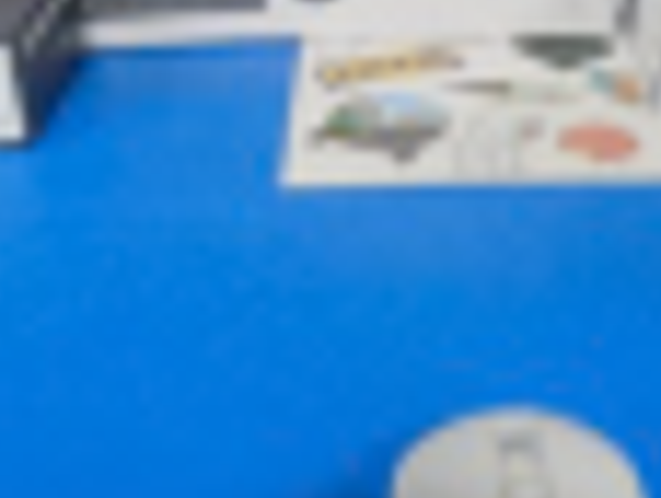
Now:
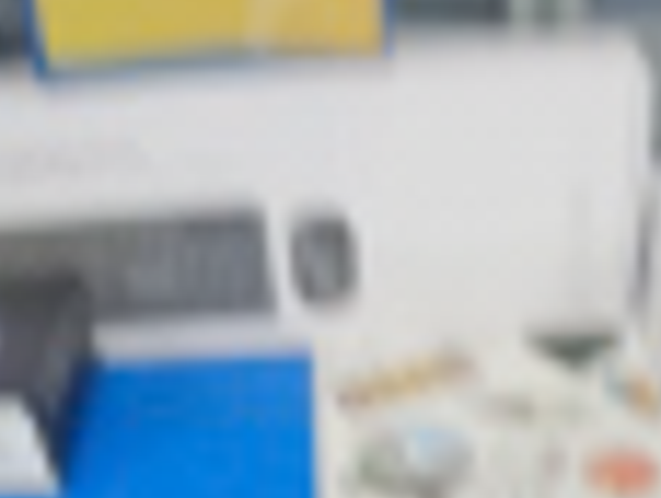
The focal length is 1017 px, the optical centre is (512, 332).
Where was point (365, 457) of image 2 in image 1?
[337, 116]
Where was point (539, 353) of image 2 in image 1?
[525, 52]
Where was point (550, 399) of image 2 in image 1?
[531, 84]
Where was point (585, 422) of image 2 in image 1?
[564, 103]
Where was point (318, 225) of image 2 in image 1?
out of view
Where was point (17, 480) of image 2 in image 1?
out of view
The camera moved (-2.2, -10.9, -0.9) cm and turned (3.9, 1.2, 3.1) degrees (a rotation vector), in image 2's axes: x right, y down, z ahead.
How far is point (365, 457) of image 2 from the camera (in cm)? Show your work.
In image 1: (337, 116)
Lens distortion: small
With the camera's turn undone = (337, 116) rotated by (-3.9, -1.2, -3.1) degrees = (308, 197)
Shift in y = 197 − 457 = -260 px
Pixels from centre = 197 − 332 = -135 px
Depth = (focal length × move down − pixels from centre × move ahead) / shift = (1017 × (-10.9) − (-135) × (-0.9)) / (-260) = (-11085.3 − 121.5) / (-260) = -11206.8 / (-260) = 43.1 cm
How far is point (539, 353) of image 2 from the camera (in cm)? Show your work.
In image 1: (525, 52)
Lens distortion: too large to triangulate
Depth by eye ≈ 48.4 cm
